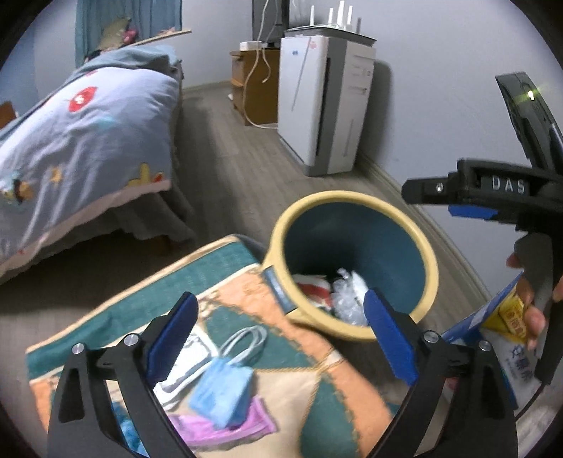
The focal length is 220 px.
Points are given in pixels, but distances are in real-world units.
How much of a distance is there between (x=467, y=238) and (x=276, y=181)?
0.721 m

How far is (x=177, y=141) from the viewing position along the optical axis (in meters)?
1.113

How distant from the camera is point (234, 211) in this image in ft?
2.356

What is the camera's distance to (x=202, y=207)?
28.69 inches

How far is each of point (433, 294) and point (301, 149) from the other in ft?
2.489

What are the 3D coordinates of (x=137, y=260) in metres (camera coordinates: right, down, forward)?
(-0.438, 0.095, 0.558)

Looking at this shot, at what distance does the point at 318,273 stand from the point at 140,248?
54.4 centimetres

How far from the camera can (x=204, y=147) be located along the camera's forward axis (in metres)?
1.051

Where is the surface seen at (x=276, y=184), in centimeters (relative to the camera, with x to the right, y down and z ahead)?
(-1.9, -17.3, 83.3)

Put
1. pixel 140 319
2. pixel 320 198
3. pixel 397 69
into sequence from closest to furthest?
pixel 140 319, pixel 320 198, pixel 397 69

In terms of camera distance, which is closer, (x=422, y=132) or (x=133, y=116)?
(x=133, y=116)

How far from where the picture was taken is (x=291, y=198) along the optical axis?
0.777 m

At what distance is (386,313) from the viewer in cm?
8.3

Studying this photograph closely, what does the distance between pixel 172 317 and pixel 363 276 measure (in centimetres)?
44.3

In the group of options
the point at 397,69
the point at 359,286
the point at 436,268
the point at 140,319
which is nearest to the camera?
the point at 140,319

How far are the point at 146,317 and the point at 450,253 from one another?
2.665 feet

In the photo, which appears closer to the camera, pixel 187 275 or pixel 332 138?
pixel 187 275

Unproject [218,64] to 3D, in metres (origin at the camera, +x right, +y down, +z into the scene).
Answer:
(-0.782, -2.052, 2.082)

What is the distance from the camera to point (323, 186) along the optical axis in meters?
0.838

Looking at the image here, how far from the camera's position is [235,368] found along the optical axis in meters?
0.197

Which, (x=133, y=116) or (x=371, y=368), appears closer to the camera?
(x=133, y=116)

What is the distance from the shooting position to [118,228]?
0.424 m

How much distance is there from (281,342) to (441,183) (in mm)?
226
